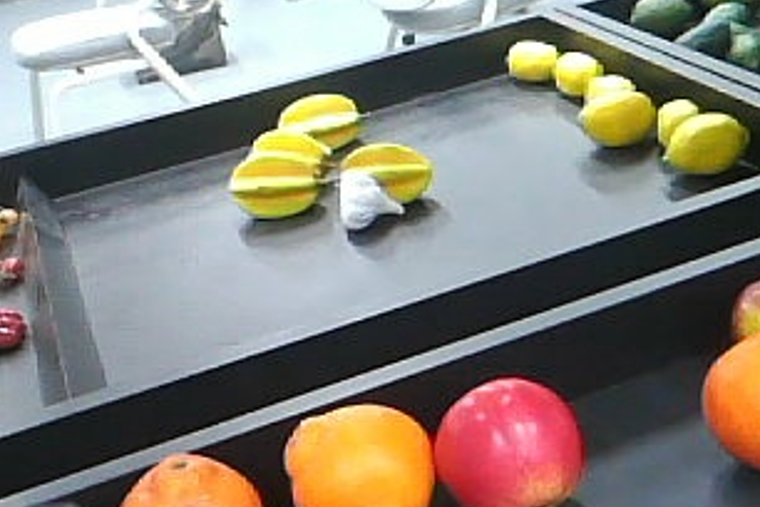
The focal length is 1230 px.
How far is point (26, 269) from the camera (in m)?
1.287
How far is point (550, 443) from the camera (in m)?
0.758
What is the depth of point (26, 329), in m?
1.172
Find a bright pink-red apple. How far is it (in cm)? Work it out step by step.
Location: (507, 443)
Edge pixels: (453, 496), (567, 405)
Apparent span = sqrt((567 - 453)**2 + (496 - 405)**2) = 146 px
True span ~ 9.2 cm
Distance from the camera = focal length * true span / apparent span = 1230 * 9.2 / 146 = 77.5 cm
